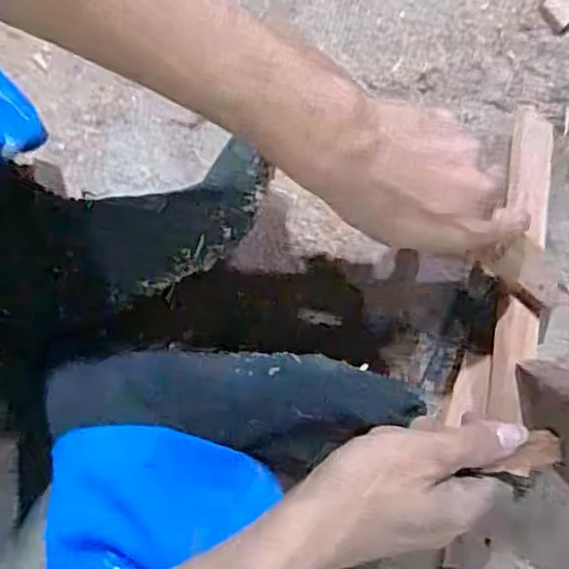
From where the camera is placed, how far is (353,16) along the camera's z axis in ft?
1.790

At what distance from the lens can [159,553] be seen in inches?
15.21

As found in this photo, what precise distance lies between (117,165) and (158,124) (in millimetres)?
44

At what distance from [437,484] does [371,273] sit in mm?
203

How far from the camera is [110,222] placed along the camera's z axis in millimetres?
444

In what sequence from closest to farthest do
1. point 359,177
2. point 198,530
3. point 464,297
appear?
point 359,177 < point 198,530 < point 464,297

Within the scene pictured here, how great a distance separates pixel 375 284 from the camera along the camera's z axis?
509 mm

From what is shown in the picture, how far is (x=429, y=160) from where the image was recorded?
354mm

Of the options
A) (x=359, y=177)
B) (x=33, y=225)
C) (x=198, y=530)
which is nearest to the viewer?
(x=359, y=177)

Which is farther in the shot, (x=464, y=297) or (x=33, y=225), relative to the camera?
(x=464, y=297)

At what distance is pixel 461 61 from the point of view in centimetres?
52.9

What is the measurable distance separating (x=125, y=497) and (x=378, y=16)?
400mm

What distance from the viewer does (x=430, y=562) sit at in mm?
463

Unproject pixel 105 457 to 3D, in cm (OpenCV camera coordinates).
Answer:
(-9.9, 9.6, 39.6)

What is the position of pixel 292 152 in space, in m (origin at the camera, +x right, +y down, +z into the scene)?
(0.004, -0.064, 0.336)

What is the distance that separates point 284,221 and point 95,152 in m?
0.158

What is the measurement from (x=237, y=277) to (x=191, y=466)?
160mm

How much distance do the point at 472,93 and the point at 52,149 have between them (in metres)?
0.327

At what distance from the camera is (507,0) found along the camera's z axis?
53.3 cm

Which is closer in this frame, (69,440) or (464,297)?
(69,440)

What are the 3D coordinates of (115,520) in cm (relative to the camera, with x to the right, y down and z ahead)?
(-9.2, 12.9, 38.7)

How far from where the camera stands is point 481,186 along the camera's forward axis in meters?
0.365

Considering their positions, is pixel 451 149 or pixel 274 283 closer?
pixel 451 149
